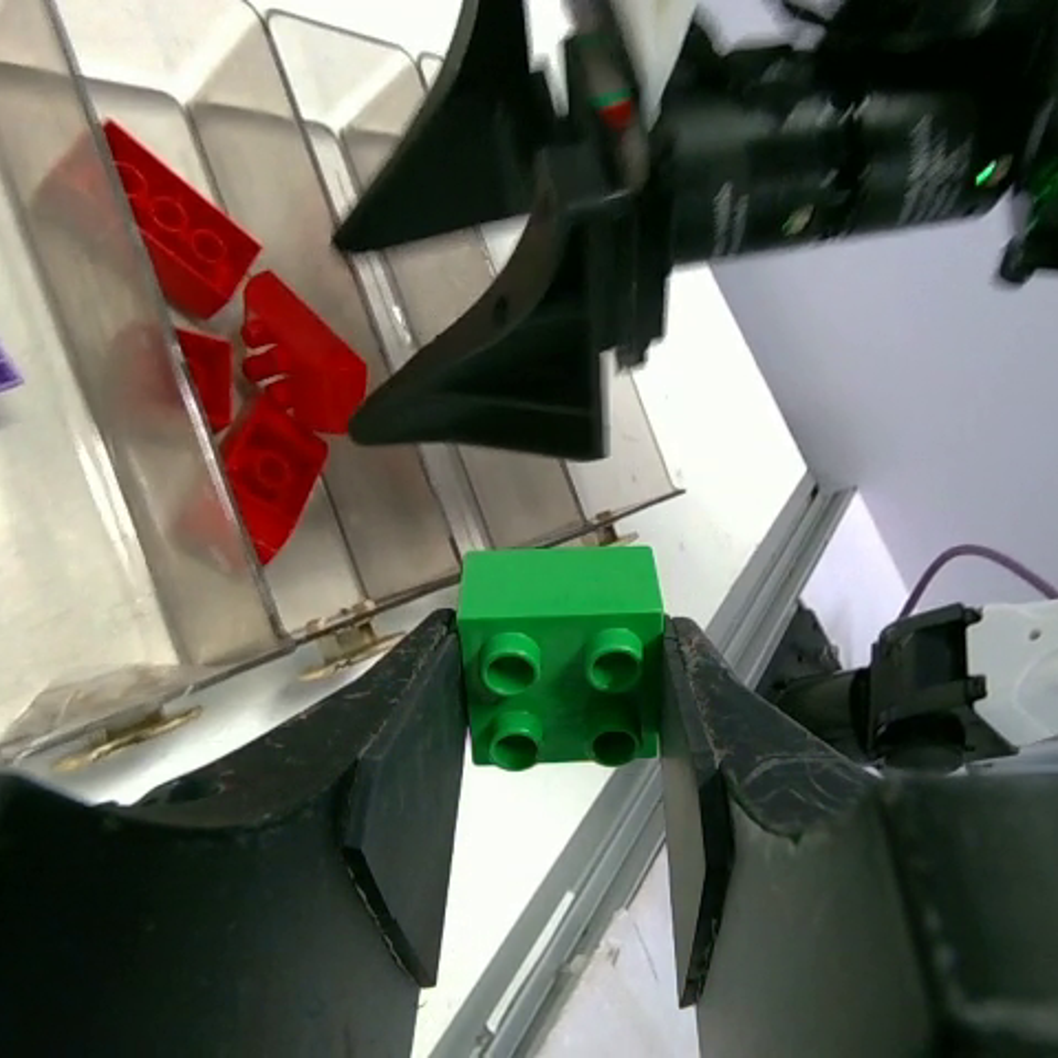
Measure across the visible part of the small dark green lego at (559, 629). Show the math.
Physical size ≈ 3.5 cm
Edge pixels: (556, 550), (566, 761)
Apparent size = √((566 - 556)² + (761 - 550)²) = 211 px
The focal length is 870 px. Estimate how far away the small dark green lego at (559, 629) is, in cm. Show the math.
Distance = focal length · physical size / apparent size = 870 · 3.5 / 211 = 14.4 cm
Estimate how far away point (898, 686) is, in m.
0.49
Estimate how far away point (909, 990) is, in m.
0.04
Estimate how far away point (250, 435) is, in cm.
31.0
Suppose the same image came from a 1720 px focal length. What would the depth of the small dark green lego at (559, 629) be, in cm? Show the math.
Distance = focal length · physical size / apparent size = 1720 · 3.5 / 211 = 28.5 cm
